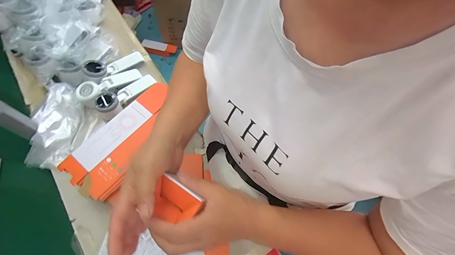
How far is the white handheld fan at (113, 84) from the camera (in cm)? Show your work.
Edges: (76, 95), (139, 71)
Physical span ≈ 17.8 cm
Apparent span = √((139 - 76)² + (95 - 71)²) = 67 px
Focal length ≈ 230 px
Distance from the camera = focal length · physical span / apparent span = 230 · 17.8 / 67 = 61.1 cm
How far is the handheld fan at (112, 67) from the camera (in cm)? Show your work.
Edges: (84, 71), (143, 58)
Physical span ≈ 17.1 cm
Apparent span = √((143 - 84)² + (71 - 58)²) = 60 px
Distance from the camera = focal length · physical span / apparent span = 230 · 17.1 / 60 = 65.6 cm
